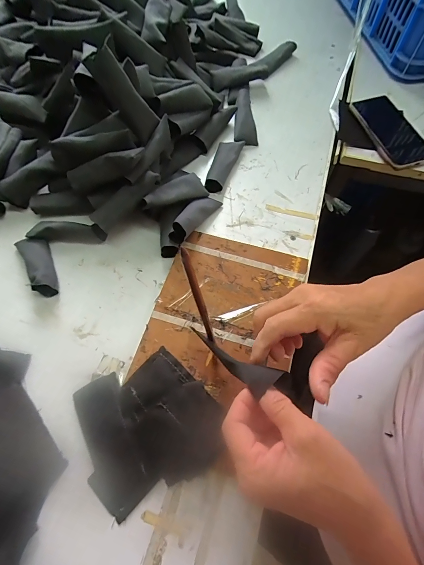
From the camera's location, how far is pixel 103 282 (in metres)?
0.40

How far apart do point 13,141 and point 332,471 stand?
574 millimetres

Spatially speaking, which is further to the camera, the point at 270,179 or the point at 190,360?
the point at 270,179

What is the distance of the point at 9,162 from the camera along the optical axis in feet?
1.43

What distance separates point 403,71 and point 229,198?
16.49 inches

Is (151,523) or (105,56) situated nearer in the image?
(151,523)

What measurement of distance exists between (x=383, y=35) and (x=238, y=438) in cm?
75.4

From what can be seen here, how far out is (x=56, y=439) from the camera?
0.32 meters

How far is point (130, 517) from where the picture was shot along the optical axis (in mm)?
294

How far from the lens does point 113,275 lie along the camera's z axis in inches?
16.04

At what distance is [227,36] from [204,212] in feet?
1.47

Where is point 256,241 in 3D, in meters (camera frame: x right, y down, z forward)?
(0.066, -0.061, 0.424)

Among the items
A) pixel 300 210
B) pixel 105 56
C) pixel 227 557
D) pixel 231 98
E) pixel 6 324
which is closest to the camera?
pixel 227 557

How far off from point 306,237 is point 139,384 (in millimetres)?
301

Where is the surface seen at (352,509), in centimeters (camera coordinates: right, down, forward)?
(8.1, 13.1, 16.6)

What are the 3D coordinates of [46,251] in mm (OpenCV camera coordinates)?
(-234, -44, 412)

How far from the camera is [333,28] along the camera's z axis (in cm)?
66.5

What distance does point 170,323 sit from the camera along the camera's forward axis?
0.36m

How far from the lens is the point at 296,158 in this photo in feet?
1.58

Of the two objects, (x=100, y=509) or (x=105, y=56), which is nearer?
(x=100, y=509)

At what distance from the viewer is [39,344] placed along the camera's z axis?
368 mm

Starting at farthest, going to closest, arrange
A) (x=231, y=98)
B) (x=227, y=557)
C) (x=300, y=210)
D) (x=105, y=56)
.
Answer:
1. (x=231, y=98)
2. (x=300, y=210)
3. (x=105, y=56)
4. (x=227, y=557)

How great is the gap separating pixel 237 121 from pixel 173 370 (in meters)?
0.43
